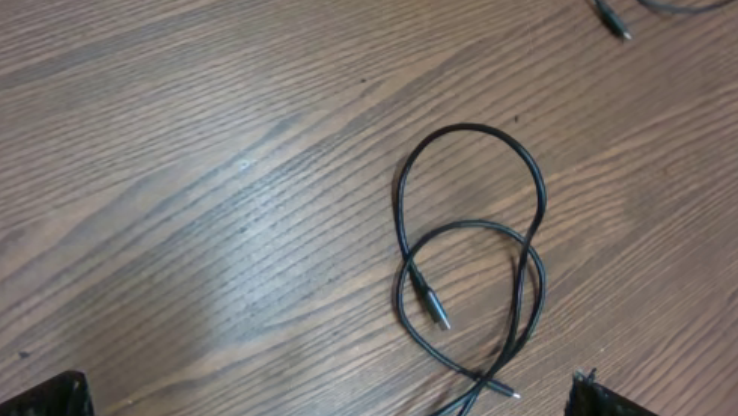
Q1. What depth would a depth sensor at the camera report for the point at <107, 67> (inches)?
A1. 12.2 inches.

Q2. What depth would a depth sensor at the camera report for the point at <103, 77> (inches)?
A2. 12.1 inches.

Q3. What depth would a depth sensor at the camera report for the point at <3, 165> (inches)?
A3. 11.1 inches.

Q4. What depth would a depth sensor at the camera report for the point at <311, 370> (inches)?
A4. 12.6 inches.

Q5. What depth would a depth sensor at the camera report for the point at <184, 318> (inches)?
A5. 11.9 inches.

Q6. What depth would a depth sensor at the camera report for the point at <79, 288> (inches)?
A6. 11.2 inches.

